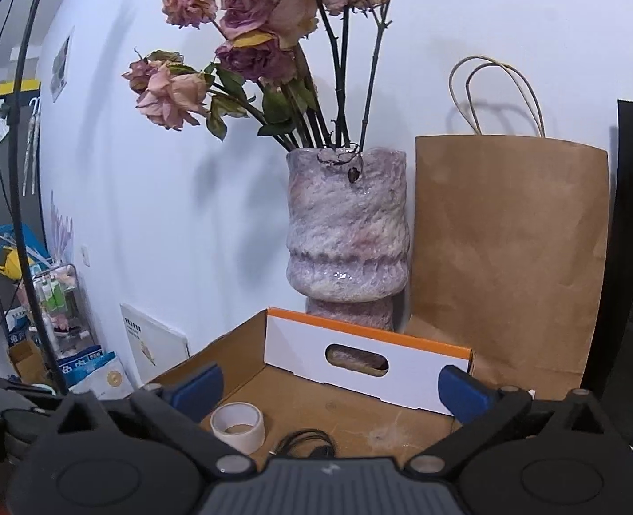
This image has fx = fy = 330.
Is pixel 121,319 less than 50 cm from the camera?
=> No
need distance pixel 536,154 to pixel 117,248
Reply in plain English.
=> Somewhere around 111.2 cm.
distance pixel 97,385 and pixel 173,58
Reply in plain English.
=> Estimated: 125.0 cm.
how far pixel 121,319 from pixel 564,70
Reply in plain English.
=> Somewhere around 138.0 cm.
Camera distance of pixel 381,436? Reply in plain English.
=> 26.1 cm from the camera.
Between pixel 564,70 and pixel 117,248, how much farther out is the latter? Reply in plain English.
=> 70.6 cm farther.
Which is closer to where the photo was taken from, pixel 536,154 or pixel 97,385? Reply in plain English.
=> It looks like pixel 536,154 is nearer.
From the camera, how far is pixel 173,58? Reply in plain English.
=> Close to 37.2 cm.
